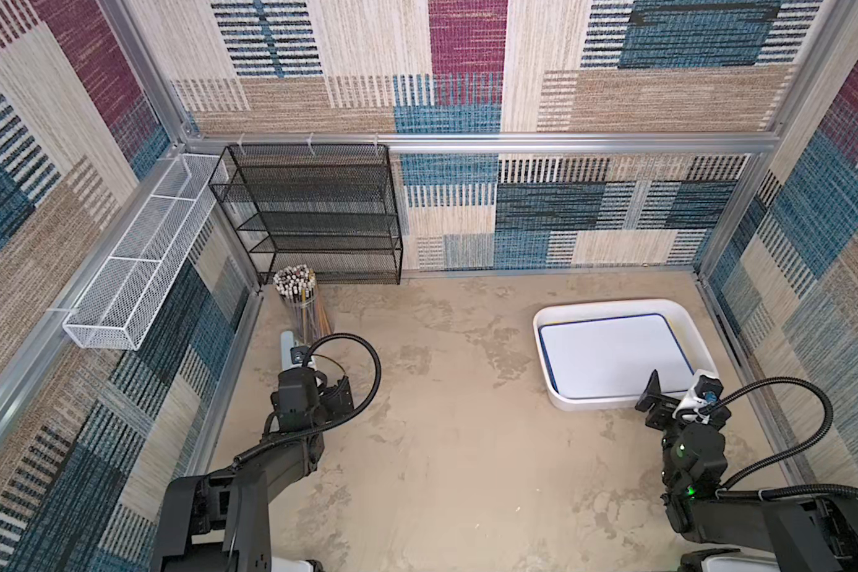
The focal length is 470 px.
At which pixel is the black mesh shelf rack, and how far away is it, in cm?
(331, 210), 111.5 cm
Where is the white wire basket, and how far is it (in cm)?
(115, 311), 71.4 cm
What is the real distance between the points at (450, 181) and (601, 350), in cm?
51.1
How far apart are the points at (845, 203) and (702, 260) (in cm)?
44.3
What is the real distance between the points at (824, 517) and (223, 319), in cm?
116.8
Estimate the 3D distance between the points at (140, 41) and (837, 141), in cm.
121.5
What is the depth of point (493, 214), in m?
1.143
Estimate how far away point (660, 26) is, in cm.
81.5
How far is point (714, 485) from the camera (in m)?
0.695
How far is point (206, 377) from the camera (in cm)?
104.6
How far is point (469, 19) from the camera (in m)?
0.797
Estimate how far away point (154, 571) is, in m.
0.431
